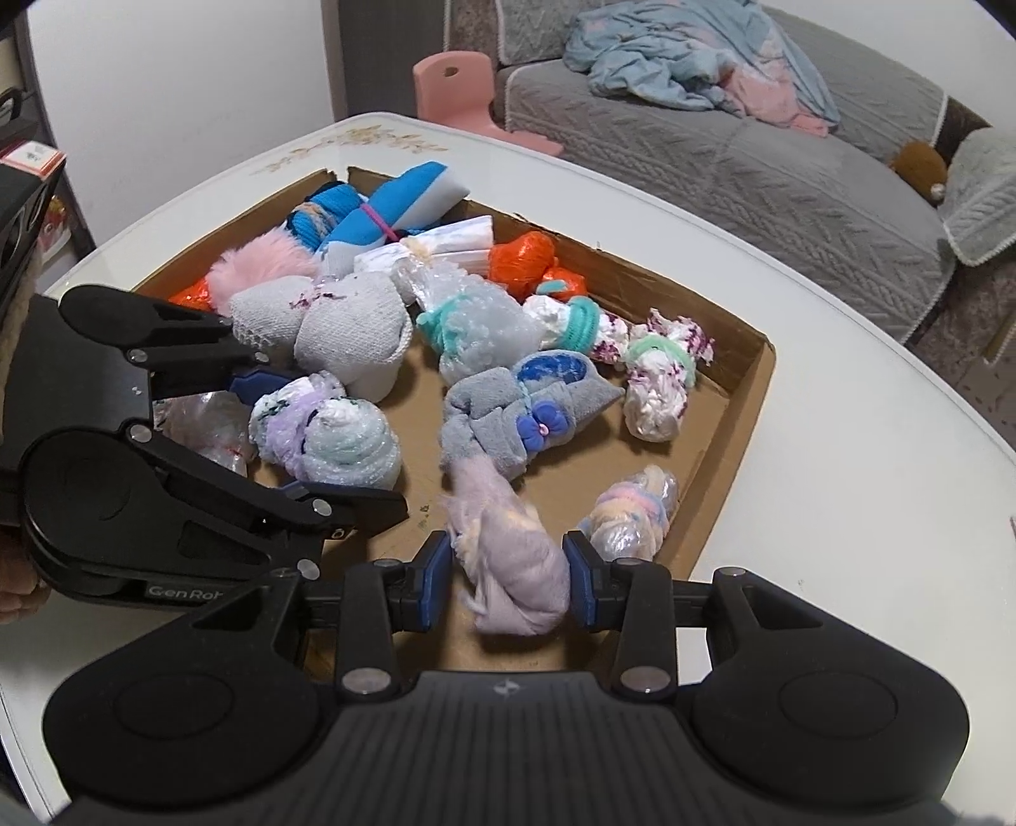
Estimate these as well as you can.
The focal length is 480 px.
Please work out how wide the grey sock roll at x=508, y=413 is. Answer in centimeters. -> 3.4 cm.
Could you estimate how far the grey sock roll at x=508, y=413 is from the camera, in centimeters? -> 15.9 cm.
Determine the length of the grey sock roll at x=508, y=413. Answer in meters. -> 0.066 m.
